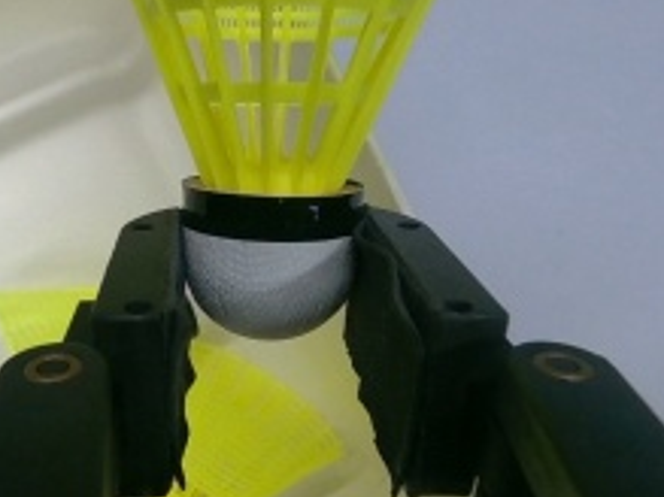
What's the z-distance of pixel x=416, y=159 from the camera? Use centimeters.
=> 28.5 centimeters
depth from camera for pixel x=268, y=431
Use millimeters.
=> 227 millimeters
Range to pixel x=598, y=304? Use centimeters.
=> 28.7 centimeters
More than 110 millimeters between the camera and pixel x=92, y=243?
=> yes
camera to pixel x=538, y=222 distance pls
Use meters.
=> 0.289 meters
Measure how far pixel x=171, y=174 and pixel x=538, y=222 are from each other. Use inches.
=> 6.0 inches
